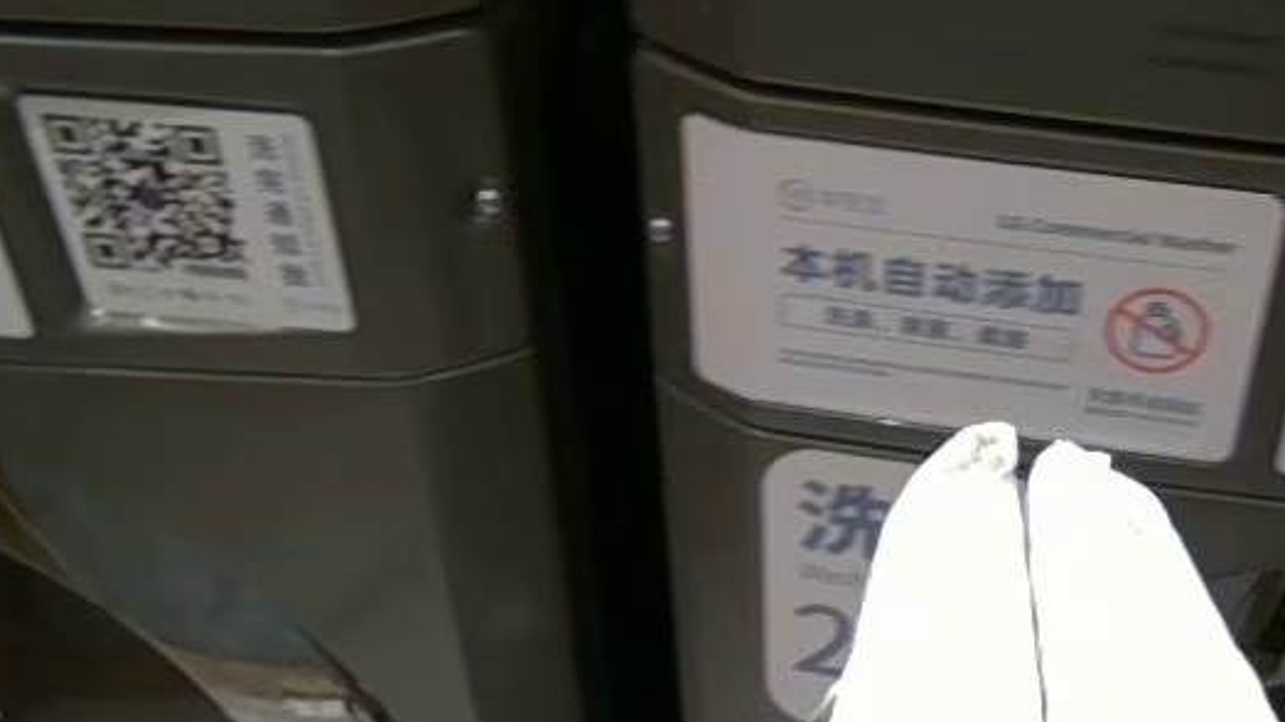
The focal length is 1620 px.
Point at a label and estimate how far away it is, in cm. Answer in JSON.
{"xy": [932, 291], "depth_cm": 53.7}
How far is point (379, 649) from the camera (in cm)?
71.6
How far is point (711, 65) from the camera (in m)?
0.500
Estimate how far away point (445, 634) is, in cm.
71.0
